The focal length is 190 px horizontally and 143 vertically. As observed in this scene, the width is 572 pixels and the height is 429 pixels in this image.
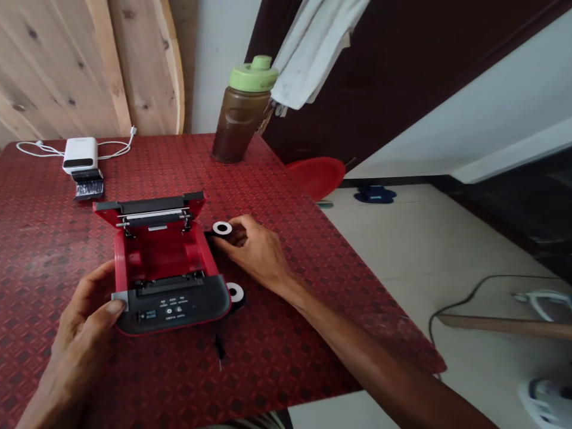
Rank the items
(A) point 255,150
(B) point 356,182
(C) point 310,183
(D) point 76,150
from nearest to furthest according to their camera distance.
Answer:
(D) point 76,150, (A) point 255,150, (C) point 310,183, (B) point 356,182

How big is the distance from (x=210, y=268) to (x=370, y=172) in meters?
1.636

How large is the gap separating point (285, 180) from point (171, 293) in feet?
1.420

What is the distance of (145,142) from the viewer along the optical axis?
1.412 feet

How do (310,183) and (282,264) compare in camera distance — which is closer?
(282,264)

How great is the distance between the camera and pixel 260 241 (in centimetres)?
28.4

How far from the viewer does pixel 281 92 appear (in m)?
0.702

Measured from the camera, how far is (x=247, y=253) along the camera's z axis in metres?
0.279

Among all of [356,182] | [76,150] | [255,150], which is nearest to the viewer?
[76,150]

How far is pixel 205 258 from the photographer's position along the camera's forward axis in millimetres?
228

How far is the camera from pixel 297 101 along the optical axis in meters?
0.722

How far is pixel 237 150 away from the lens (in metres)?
0.462

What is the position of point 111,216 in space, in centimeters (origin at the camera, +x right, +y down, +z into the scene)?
(-16.9, 0.4, 14.8)

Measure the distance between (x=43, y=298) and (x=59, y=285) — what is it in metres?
0.027

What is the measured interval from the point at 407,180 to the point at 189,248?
7.724 feet

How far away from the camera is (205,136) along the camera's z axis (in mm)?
534

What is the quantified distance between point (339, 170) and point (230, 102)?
1.050 m

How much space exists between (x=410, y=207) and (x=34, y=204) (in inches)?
92.78

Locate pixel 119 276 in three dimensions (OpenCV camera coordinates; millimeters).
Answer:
(-173, 97, 163)

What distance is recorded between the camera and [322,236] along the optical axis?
1.486 ft

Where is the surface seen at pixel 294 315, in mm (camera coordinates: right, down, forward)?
(11, 198, 327)

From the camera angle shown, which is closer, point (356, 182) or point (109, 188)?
point (109, 188)
